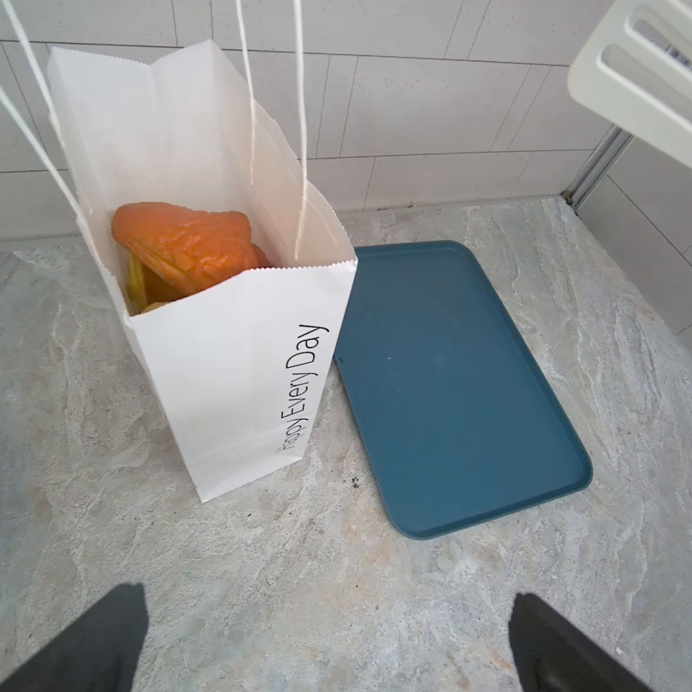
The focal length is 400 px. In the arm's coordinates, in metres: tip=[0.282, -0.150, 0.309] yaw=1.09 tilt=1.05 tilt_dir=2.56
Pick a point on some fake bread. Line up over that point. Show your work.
Fake bread: at (185, 246)
Going straight down, the gripper lands at: (265, 641)
Error right in the picture ≈ -0.080 m
Error up in the picture ≈ 0.204 m
Picture right, in the arm's axes = (cos(yaw), sin(yaw)) = (cos(1.09), sin(1.09)) = (0.462, 0.887)
Picture up, in the arm's axes = (-sin(yaw), cos(yaw)) = (-0.887, 0.462)
Move = error right × picture right + error up × picture up = -0.080 × (0.462, 0.887) + 0.204 × (-0.887, 0.462) = (-0.218, 0.023) m
Target = tip + move = (0.282, -0.150) + (-0.218, 0.023) = (0.064, -0.127) m
Distance to move = √((-0.218)² + 0.023²) = 0.219 m
Already lined up (within 0.02 m)? 0.219 ≥ 0.02, so no
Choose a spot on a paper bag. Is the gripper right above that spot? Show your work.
Paper bag: at (235, 379)
Going straight down, the gripper lands at: (265, 641)
Error right in the picture ≈ -0.037 m
Error up in the picture ≈ 0.121 m
Picture right, in the arm's axes = (cos(yaw), sin(yaw)) = (cos(1.09), sin(1.09)) = (0.462, 0.887)
Picture up, in the arm's axes = (-sin(yaw), cos(yaw)) = (-0.887, 0.462)
Move = error right × picture right + error up × picture up = -0.037 × (0.462, 0.887) + 0.121 × (-0.887, 0.462) = (-0.124, 0.023) m
Target = tip + move = (0.282, -0.150) + (-0.124, 0.023) = (0.158, -0.127) m
Distance to move = √((-0.124)² + 0.023²) = 0.126 m
Lined up (within 0.02 m)? 0.126 ≥ 0.02, so no
